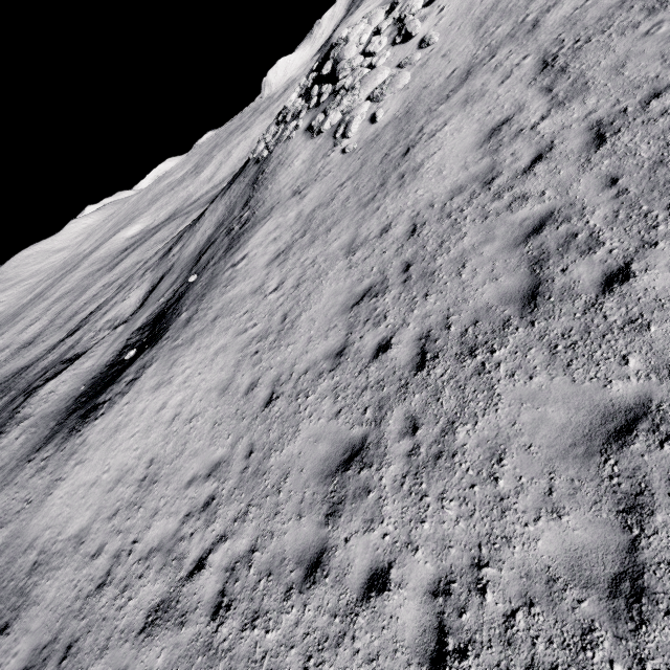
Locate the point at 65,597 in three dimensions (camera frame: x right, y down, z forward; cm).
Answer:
(-687, 668, 854)

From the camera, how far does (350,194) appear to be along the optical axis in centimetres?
1234

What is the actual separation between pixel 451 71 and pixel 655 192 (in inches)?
392

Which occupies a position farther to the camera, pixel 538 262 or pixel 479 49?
pixel 479 49

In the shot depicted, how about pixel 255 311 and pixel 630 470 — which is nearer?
pixel 630 470

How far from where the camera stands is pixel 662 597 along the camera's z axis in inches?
131

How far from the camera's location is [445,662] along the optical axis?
3973mm

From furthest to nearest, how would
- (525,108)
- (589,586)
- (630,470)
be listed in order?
(525,108) → (630,470) → (589,586)

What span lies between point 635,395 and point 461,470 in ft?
8.04

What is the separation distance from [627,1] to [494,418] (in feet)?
37.7

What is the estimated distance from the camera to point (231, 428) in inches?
349

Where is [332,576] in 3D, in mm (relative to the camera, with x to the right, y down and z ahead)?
(-41, 3793, 5266)

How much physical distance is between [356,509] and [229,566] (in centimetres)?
294

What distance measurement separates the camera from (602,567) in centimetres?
366

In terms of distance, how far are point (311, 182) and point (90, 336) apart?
1006 inches

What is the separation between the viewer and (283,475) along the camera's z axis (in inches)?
273

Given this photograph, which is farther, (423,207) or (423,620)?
(423,207)

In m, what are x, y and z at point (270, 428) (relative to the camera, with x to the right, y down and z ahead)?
(-1.53, 2.23, 7.98)

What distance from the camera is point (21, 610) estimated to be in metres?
9.12

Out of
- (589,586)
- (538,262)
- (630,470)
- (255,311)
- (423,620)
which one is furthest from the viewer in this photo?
(255,311)

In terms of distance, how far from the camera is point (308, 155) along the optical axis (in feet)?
56.7

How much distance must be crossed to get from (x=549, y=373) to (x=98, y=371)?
72.4 feet

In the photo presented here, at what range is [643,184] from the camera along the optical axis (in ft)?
19.1
